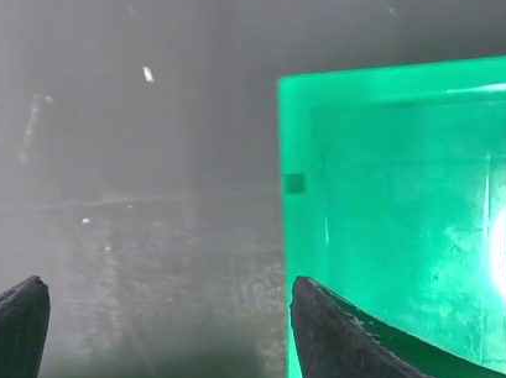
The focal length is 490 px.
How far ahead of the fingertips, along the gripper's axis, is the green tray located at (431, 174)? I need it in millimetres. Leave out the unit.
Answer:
76
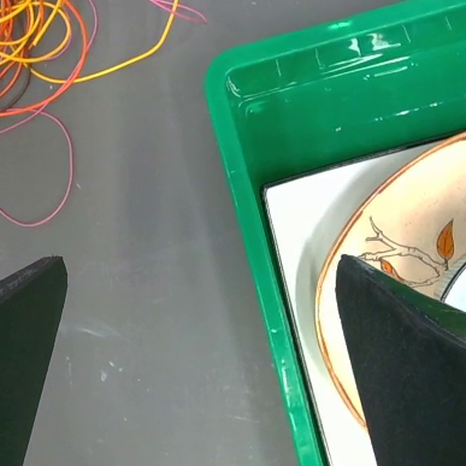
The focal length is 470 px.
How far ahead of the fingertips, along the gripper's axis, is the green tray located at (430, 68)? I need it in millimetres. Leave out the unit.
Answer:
166
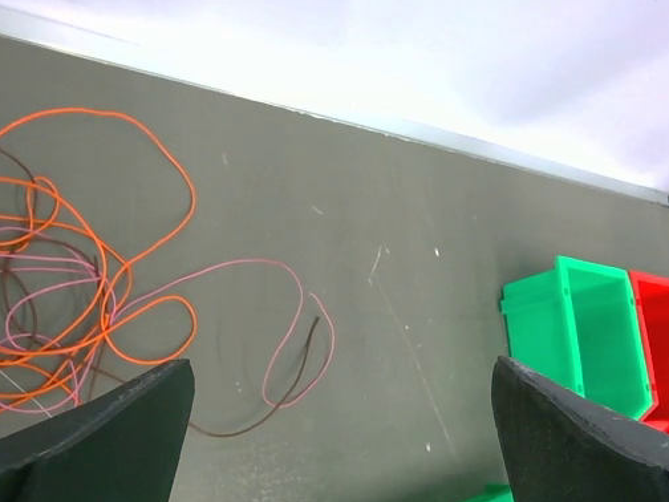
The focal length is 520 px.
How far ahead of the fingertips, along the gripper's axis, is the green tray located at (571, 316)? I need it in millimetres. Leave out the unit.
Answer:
218
